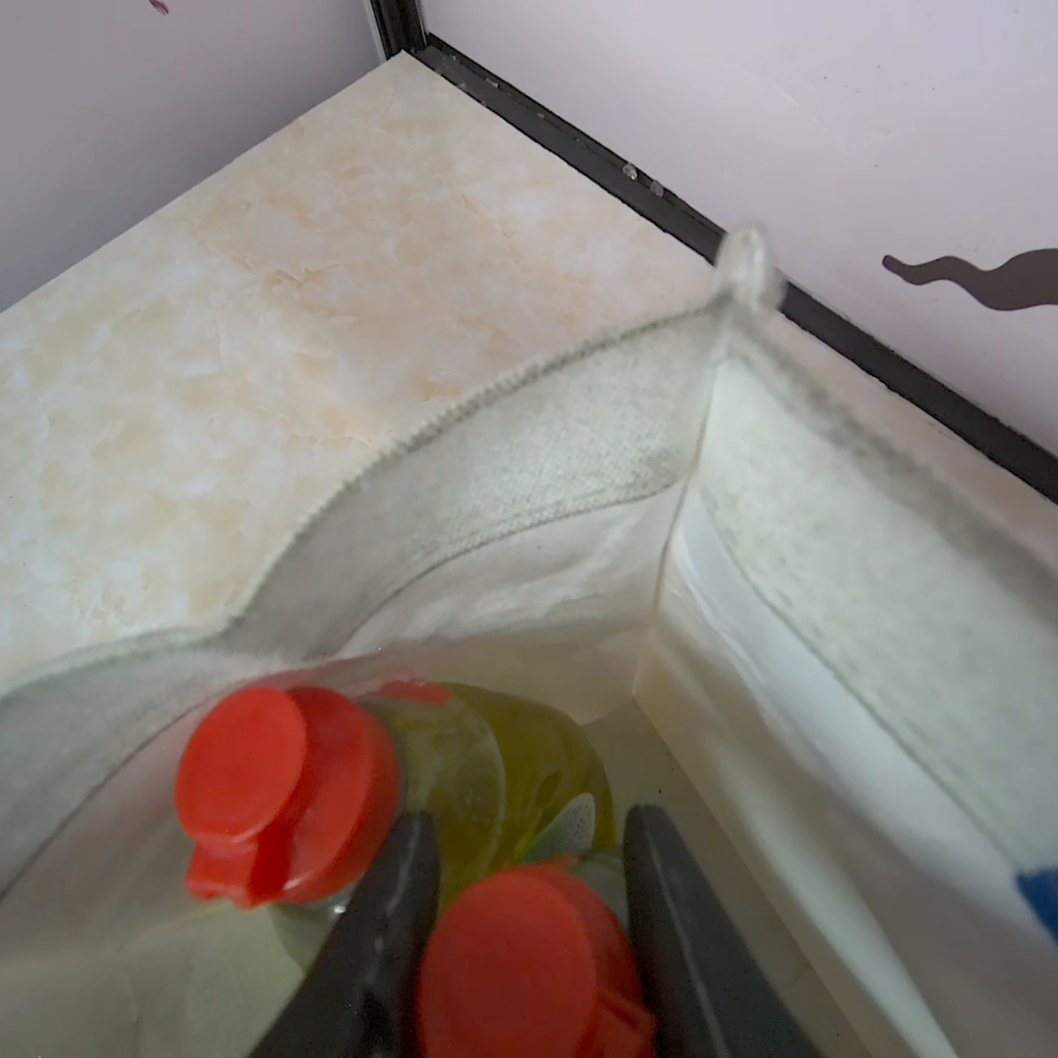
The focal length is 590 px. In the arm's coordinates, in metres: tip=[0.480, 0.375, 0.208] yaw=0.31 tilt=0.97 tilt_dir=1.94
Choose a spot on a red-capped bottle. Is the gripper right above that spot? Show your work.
Red-capped bottle: at (525, 962)
Going straight down, the gripper lands at: (536, 847)
Gap right in the picture ≈ 0.001 m
Gap up in the picture ≈ -0.011 m
Picture right, in the arm's axes = (cos(yaw), sin(yaw)) = (cos(0.31), sin(0.31)) = (0.952, 0.305)
Picture up, in the arm's axes = (-sin(yaw), cos(yaw)) = (-0.305, 0.952)
Move = gap right * picture right + gap up * picture up = 0.001 * (0.952, 0.305) + (-0.011) * (-0.305, 0.952) = (0.004, -0.010) m
New position = tip + move = (0.480, 0.375) + (0.004, -0.010) = (0.484, 0.365) m
Distance to move = sqrt(0.004^2 + (-0.010)^2) = 0.011 m
Lined up (within 0.02 m)? 0.011 < 0.02, so yes
